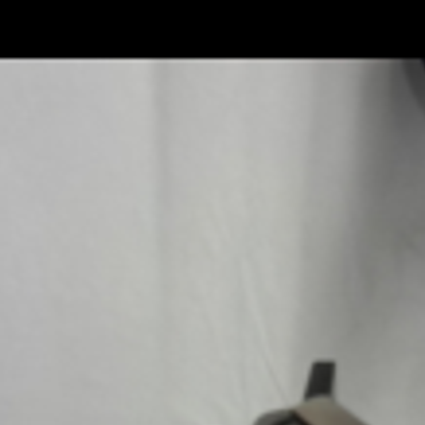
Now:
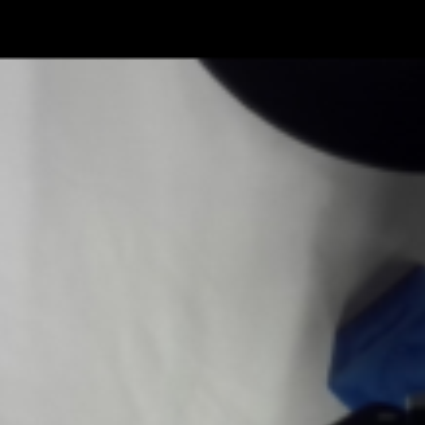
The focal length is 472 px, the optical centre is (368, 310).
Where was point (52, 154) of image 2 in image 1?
[319, 159]
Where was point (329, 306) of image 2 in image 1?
out of view
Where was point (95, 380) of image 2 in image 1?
[334, 300]
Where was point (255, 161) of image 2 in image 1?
out of view
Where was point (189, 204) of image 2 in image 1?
[398, 182]
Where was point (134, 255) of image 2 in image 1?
[363, 217]
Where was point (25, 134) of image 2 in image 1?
[304, 149]
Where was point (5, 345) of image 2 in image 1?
[281, 281]
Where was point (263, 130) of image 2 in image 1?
out of view
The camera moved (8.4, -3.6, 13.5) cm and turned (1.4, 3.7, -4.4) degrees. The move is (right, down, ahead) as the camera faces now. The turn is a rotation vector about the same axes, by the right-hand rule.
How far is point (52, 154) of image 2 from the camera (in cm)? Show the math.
Match in image 1: (319, 159)
Lens distortion: small
With the camera's turn undone = (319, 159) rotated by (-1.4, -3.7, 4.4) degrees = (300, 166)
Shift in x = 300 - 52 = 248 px
Pixels from centre = 300 - 368 = -68 px
Depth = (focal length × move right - pixels from centre × move ahead) / shift = (472 × 8.4 - (-68) × 13.5) / 248 = (3964.8 - (-918)) / 248 = 4882.8 / 248 = 19.7 cm
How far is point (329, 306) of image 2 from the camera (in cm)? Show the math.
Match in image 1: out of view, so can't triangulate
Estimated depth ≈ 21.9 cm
